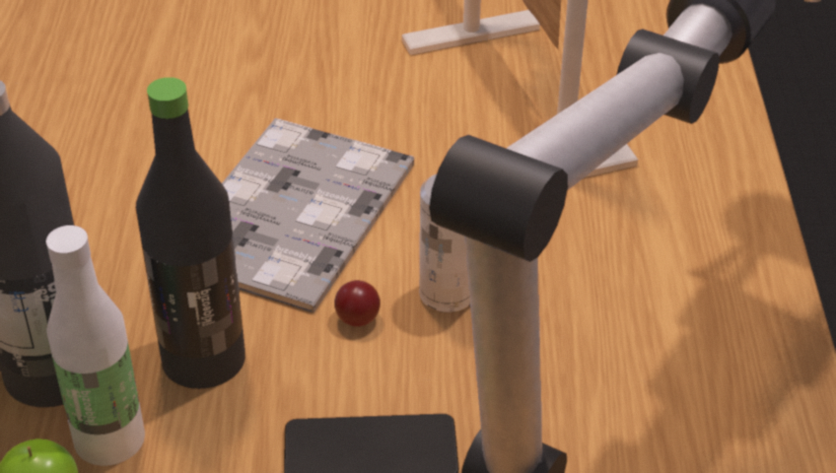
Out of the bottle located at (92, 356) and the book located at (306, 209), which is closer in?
bottle

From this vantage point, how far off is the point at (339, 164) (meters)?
1.49

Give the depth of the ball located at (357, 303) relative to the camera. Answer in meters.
1.30

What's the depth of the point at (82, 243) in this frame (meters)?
1.07

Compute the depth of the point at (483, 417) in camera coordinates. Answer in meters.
0.97

